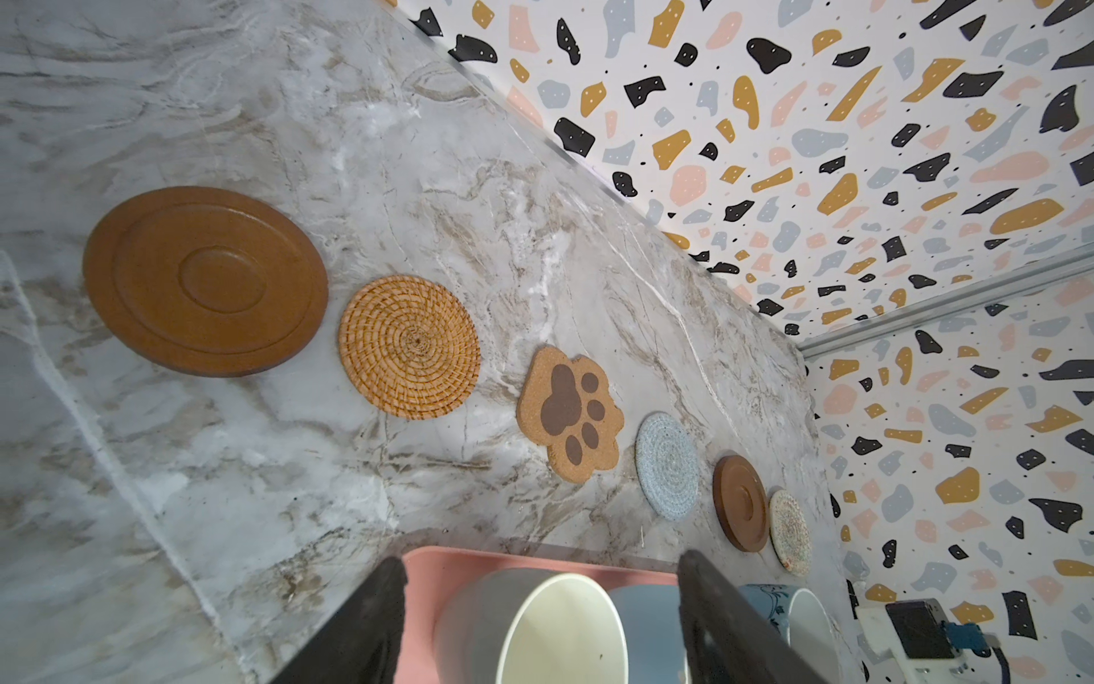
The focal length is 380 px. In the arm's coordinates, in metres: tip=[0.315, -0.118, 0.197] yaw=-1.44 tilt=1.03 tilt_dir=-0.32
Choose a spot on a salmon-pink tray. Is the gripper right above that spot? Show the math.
Salmon-pink tray: at (442, 571)
Where the gripper would land: (351, 561)
Error right in the image ~ 0.056 m
Error up in the image ~ -0.007 m
Image right, in the arm's axes = (cos(yaw), sin(yaw)) = (cos(-1.44), sin(-1.44)) = (0.130, -0.991)
Image up, in the arm's axes = (-sin(yaw), cos(yaw)) = (0.991, 0.130)
Move = error right * image right + error up * image up = 0.056 * (0.130, -0.991) + (-0.007) * (0.991, 0.130) = (0.000, -0.056) m
Target = tip + move = (0.315, -0.118) + (0.000, -0.056) = (0.315, -0.174) m
Distance to move = sqrt(0.000**2 + (-0.056)**2) = 0.056 m
Lined up (within 0.02 m)? 0.056 >= 0.02, so no
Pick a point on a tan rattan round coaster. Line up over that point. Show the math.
Tan rattan round coaster: at (408, 340)
Where the gripper would land: (351, 561)
Error right in the image ~ 0.012 m
Error up in the image ~ 0.138 m
Image right, in the arm's axes = (cos(yaw), sin(yaw)) = (cos(-1.44), sin(-1.44)) = (0.130, -0.991)
Image up, in the arm's axes = (-sin(yaw), cos(yaw)) = (0.991, 0.130)
Move = error right * image right + error up * image up = 0.012 * (0.130, -0.991) + 0.138 * (0.991, 0.130) = (0.138, 0.006) m
Target = tip + move = (0.315, -0.118) + (0.138, 0.006) = (0.453, -0.112) m
Distance to move = sqrt(0.138**2 + 0.006**2) = 0.138 m
Lined up before the move (within 0.02 m)? 0.138 >= 0.02, so no
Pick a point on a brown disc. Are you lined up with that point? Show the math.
Brown disc: at (203, 272)
Where the gripper would land: (351, 561)
Error right in the image ~ -0.109 m
Error up in the image ~ 0.143 m
Image right, in the arm's axes = (cos(yaw), sin(yaw)) = (cos(-1.44), sin(-1.44)) = (0.130, -0.991)
Image up, in the arm's axes = (-sin(yaw), cos(yaw)) = (0.991, 0.130)
Move = error right * image right + error up * image up = -0.109 * (0.130, -0.991) + 0.143 * (0.991, 0.130) = (0.128, 0.127) m
Target = tip + move = (0.315, -0.118) + (0.128, 0.127) = (0.443, 0.009) m
Distance to move = sqrt(0.128**2 + 0.127**2) = 0.180 m
Lined up (within 0.02 m)? 0.180 >= 0.02, so no
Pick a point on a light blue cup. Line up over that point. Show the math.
Light blue cup: at (647, 604)
Where the gripper would land: (351, 561)
Error right in the image ~ 0.199 m
Error up in the image ~ -0.031 m
Image right, in the arm's axes = (cos(yaw), sin(yaw)) = (cos(-1.44), sin(-1.44)) = (0.130, -0.991)
Image up, in the arm's axes = (-sin(yaw), cos(yaw)) = (0.991, 0.130)
Move = error right * image right + error up * image up = 0.199 * (0.130, -0.991) + (-0.031) * (0.991, 0.130) = (-0.005, -0.201) m
Target = tip + move = (0.315, -0.118) + (-0.005, -0.201) = (0.310, -0.319) m
Distance to move = sqrt((-0.005)**2 + (-0.201)**2) = 0.201 m
Lined up before the move (within 0.02 m)? 0.201 >= 0.02, so no
